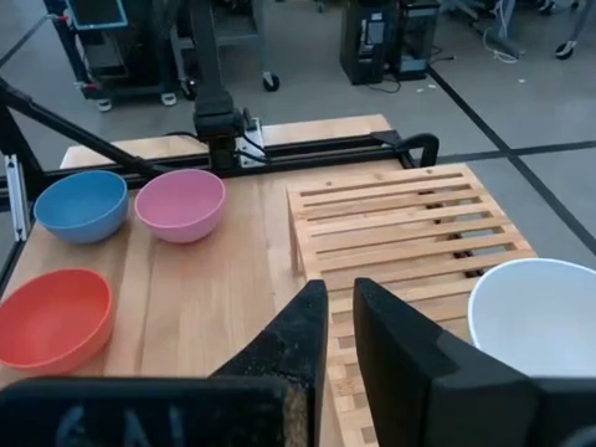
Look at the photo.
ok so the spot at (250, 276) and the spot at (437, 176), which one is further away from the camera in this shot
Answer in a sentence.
As for the spot at (250, 276) and the spot at (437, 176), the farther away is the spot at (250, 276).

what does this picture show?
a black gripper reaches over a wooden table that has several colored bowls and a slatted wooden rack on it.

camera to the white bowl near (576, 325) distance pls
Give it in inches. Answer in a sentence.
The distance between the lens and the white bowl near (576, 325) is 13.4 inches.

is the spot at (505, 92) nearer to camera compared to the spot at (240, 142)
nope

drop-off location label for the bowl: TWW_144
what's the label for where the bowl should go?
the bowl should go to TWW_144.

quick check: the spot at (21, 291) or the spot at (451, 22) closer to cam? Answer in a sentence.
Measured from the camera, the closer of the spot at (21, 291) and the spot at (451, 22) is the spot at (21, 291).

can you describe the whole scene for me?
a light wooden table holds some plain bowls and a slatted wooden rack, with a black gripper in the foreground. a black metal frame runs along the far side of the table. behind it there's a grey floor with dark lines and some wheeled equipment.

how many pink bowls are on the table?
there is one pink bowl.

